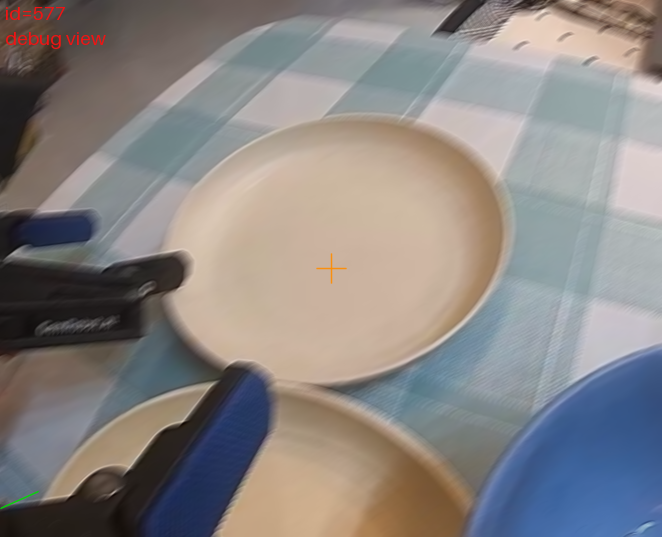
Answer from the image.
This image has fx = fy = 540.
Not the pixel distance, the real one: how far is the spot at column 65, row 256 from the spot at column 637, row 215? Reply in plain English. Measured in 3D, the distance from the spot at column 65, row 256 to the spot at column 637, row 215 is 39.1 cm.
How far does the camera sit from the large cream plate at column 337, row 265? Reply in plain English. The distance from the camera to the large cream plate at column 337, row 265 is 30.3 cm.
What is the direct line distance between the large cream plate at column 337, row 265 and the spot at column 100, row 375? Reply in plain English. The large cream plate at column 337, row 265 and the spot at column 100, row 375 sit about 15.6 cm from each other.
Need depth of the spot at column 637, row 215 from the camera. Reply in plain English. The spot at column 637, row 215 appears at a camera distance of 29.1 cm.
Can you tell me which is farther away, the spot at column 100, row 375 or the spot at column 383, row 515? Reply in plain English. Depth comparison of the spot at column 100, row 375 and the spot at column 383, row 515: the farther is the spot at column 100, row 375.
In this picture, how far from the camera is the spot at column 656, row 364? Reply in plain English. Measured from the camera, the spot at column 656, row 364 is 14.6 cm away.
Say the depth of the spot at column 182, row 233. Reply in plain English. From the viewpoint of this photo, the spot at column 182, row 233 is 31.7 cm away.
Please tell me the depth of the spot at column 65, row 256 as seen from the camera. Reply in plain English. The spot at column 65, row 256 lies at roughly 35.7 cm from the camera.
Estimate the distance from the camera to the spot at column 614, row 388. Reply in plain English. From the viewpoint of this photo, the spot at column 614, row 388 is 14.8 cm away.
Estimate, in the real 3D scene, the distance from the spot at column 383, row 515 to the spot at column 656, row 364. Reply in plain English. The distance separating the spot at column 383, row 515 and the spot at column 656, row 364 is roughly 12.6 cm.
